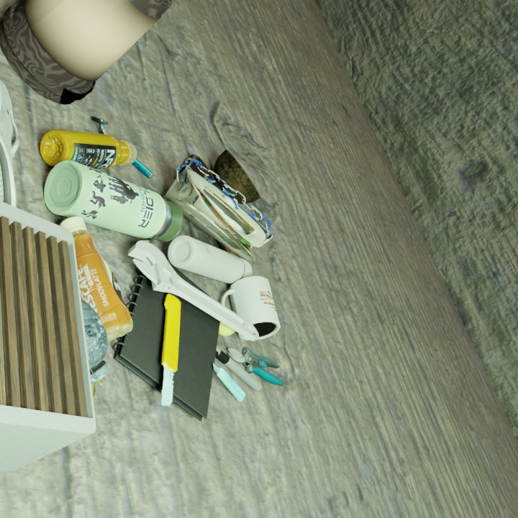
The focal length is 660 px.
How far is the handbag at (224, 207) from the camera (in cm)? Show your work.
Edge pixels: (176, 169), (264, 244)
Physical size parallel to the image plane ≈ 19.3 cm
Apparent size = √((264 - 176)² + (244 - 169)²) = 116 px
Distance from the camera = focal length × physical size / apparent size = 660 × 19.3 / 116 = 109.8 cm
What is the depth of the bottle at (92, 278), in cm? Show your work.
Edge pixels: (65, 218), (120, 336)
Physical size parallel to the image plane ≈ 16.8 cm
Apparent size = √((120 - 65)² + (336 - 218)²) = 130 px
Distance from the camera = focal length × physical size / apparent size = 660 × 16.8 / 130 = 85.3 cm
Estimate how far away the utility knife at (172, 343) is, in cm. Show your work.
Edge pixels: (173, 295), (167, 406)
Physical size parallel to the image plane ≈ 15.4 cm
Apparent size = √((173 - 167)² + (406 - 295)²) = 111 px
Distance from the camera = focal length × physical size / apparent size = 660 × 15.4 / 111 = 91.6 cm
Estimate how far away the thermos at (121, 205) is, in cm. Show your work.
Edge pixels: (44, 181), (181, 226)
Physical size parallel to the image plane ≈ 21.2 cm
Apparent size = √((181 - 44)² + (226 - 181)²) = 144 px
Distance from the camera = focal length × physical size / apparent size = 660 × 21.2 / 144 = 97.2 cm
